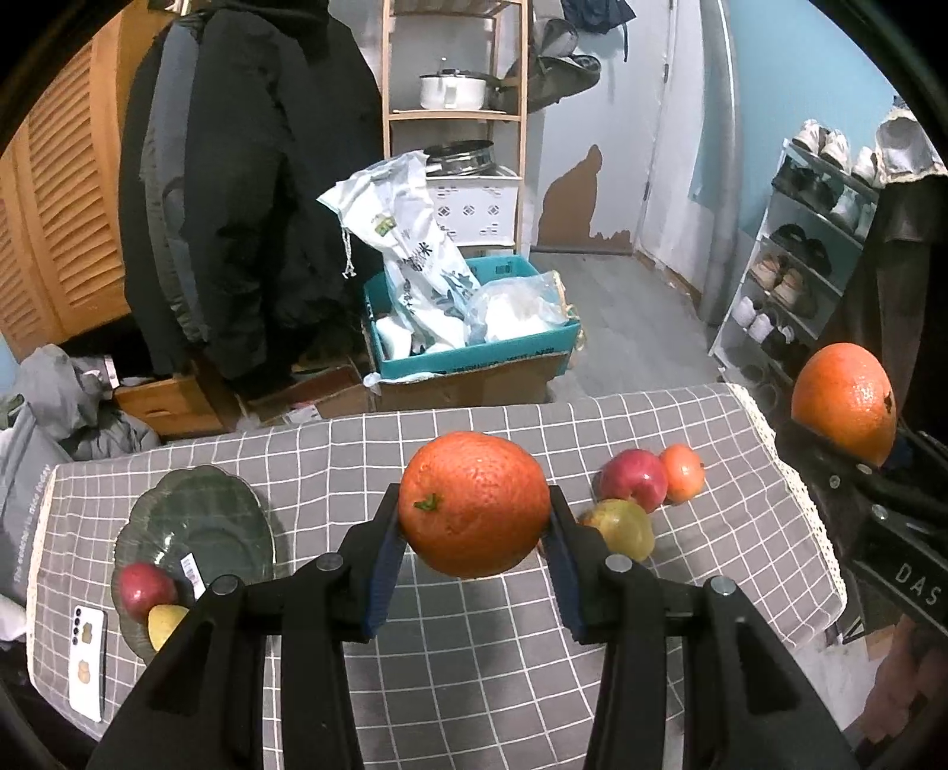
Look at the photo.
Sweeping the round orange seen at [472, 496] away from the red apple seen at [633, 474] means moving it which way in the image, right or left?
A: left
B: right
A
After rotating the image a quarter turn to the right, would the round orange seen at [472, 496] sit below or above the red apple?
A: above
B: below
A
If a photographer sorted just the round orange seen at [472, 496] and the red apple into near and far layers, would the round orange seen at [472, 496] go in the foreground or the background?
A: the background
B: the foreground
B
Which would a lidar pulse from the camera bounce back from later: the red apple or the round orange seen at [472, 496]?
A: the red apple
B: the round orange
A
